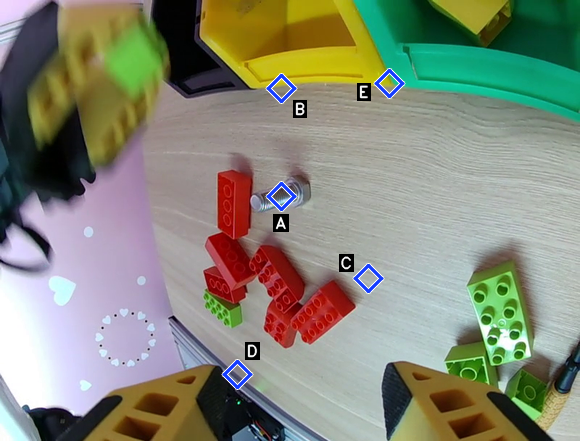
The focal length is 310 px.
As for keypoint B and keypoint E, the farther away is keypoint B.
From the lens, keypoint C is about 236 mm away.
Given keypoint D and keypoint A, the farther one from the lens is keypoint D.
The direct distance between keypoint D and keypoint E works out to 498 mm.
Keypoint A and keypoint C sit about 94 mm from each other.
